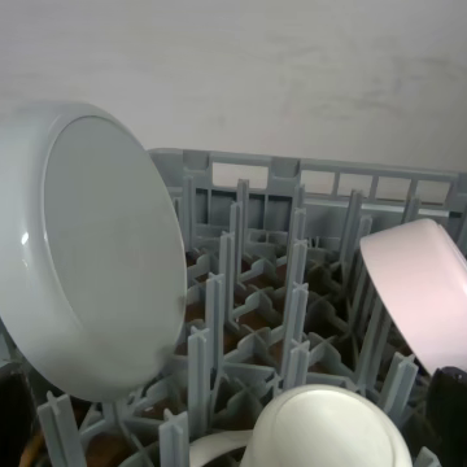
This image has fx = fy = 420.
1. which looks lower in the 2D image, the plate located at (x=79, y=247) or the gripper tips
the gripper tips
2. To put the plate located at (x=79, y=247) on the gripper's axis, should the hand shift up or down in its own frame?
down
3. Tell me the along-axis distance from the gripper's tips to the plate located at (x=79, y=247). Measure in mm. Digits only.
120
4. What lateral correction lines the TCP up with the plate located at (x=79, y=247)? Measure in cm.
left 7.8
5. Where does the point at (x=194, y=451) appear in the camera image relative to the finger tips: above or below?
below
